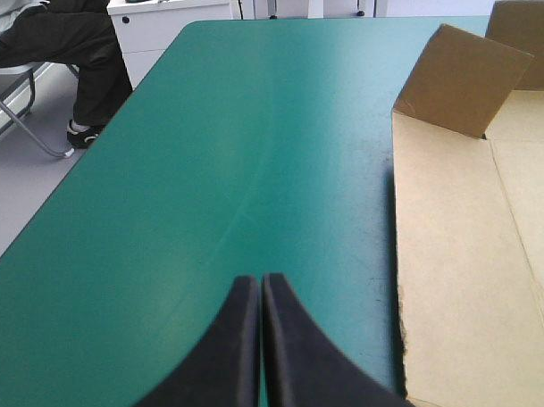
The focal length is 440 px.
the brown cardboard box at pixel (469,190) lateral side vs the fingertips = right
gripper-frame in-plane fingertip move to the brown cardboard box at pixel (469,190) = right by 179 mm / down by 59 mm
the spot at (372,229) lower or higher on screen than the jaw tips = higher
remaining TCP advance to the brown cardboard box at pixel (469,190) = 245 mm
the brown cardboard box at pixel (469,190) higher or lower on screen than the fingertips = higher
